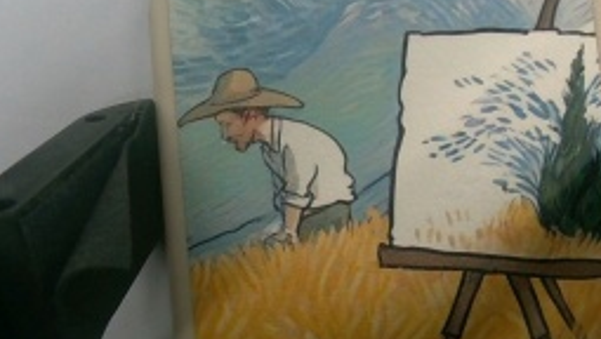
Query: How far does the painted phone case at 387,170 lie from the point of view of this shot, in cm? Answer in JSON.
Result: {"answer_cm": 8.3}
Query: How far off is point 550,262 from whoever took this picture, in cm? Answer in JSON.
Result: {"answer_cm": 7.8}
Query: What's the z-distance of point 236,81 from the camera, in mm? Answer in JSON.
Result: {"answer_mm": 89}
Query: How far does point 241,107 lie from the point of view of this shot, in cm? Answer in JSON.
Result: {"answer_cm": 8.9}
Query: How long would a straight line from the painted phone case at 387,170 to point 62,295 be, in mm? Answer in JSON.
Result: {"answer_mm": 49}
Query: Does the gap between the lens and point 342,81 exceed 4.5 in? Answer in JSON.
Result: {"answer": false}
